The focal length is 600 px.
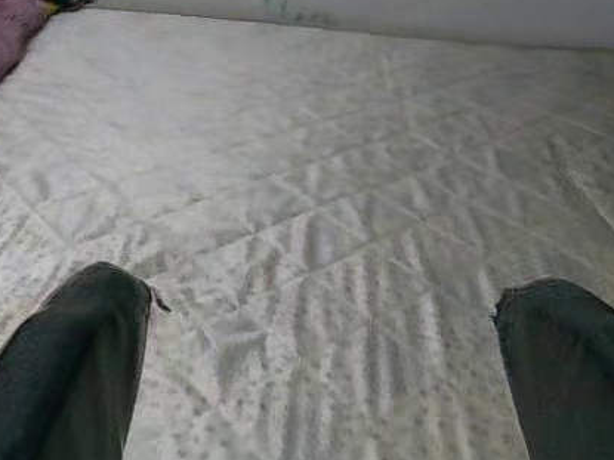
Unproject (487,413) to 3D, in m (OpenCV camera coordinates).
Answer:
(0.157, 0.160, 0.525)

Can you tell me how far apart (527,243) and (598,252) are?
85mm

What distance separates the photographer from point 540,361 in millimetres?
90

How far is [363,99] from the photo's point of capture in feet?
3.398

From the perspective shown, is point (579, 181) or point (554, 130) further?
point (554, 130)

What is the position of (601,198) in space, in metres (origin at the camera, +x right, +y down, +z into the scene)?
(0.397, -0.041, 0.841)

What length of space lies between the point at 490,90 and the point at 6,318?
884mm

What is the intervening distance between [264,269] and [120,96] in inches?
19.14

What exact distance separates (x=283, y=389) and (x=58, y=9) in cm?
107.7

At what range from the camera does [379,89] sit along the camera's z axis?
107.6 cm

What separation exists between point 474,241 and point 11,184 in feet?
1.908

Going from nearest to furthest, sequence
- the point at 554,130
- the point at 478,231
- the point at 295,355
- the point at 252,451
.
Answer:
1. the point at 252,451
2. the point at 295,355
3. the point at 478,231
4. the point at 554,130

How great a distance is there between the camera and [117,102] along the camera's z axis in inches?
37.67

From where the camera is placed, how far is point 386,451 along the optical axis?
48.2 cm

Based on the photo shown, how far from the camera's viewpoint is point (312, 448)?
1.564 feet

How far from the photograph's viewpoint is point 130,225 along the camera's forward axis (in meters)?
0.699

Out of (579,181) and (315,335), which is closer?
(315,335)

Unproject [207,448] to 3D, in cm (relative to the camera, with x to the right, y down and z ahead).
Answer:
(-7.9, 17.5, 46.7)

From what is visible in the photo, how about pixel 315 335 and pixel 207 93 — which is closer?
pixel 315 335

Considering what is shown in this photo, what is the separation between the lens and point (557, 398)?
0.085 m

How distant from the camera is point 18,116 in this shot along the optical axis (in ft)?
2.962

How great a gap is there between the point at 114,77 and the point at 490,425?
831 mm

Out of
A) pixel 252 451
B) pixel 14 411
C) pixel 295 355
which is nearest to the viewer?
pixel 14 411
